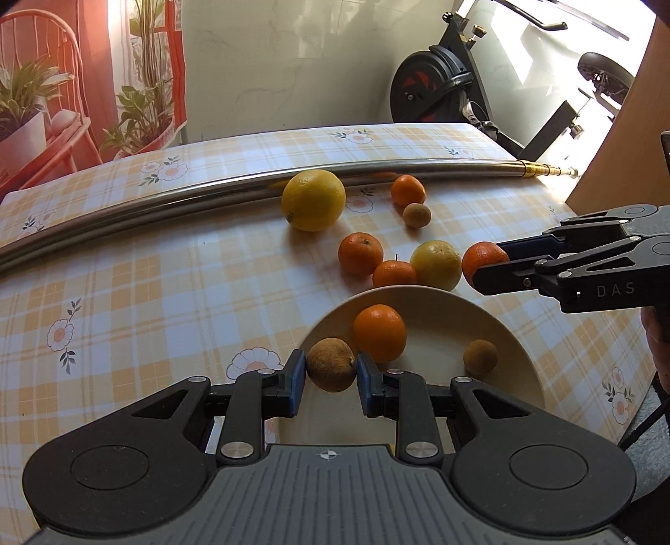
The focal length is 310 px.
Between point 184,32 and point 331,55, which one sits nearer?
point 184,32

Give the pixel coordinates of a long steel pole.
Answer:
(175, 203)

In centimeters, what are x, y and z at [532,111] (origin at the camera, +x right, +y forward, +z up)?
(82.2, 92.5, 69.5)

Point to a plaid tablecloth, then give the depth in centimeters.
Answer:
(137, 294), 22.7 centimeters

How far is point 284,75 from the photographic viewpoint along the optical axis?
1.16 meters

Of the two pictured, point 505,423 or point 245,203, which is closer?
point 505,423

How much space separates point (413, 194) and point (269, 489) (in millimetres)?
317

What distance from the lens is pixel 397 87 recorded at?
1.23 metres

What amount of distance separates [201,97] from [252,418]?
139.3cm

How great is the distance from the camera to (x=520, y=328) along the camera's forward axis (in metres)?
0.26

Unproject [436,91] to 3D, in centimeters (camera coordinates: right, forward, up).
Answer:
(42.3, 101.5, 75.7)

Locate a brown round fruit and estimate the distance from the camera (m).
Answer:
(331, 365), 0.135 m

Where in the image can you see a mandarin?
(407, 190)

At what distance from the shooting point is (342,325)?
0.21 meters

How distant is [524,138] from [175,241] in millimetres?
1308

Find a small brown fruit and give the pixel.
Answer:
(481, 357)

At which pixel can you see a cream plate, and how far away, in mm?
(508,335), 219 mm

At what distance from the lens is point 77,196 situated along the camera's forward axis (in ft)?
0.95

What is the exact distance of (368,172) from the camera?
33.4 cm

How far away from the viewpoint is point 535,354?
24.2cm

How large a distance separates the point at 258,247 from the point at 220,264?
0.126 ft

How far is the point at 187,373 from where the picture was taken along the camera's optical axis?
0.648 feet
